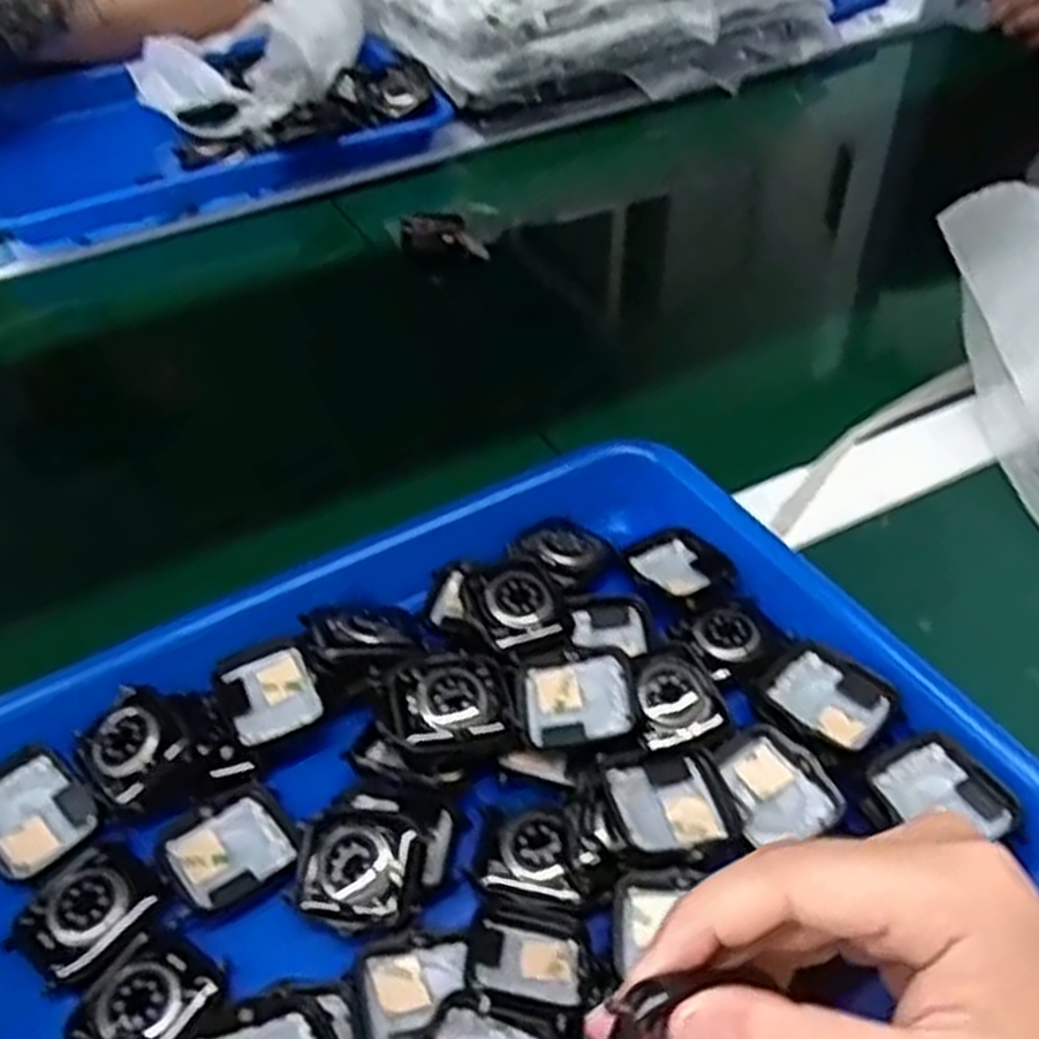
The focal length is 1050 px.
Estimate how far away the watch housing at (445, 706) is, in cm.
36.8
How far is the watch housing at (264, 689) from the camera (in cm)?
38.4
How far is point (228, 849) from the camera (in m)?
0.347
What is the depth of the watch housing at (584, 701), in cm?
37.6
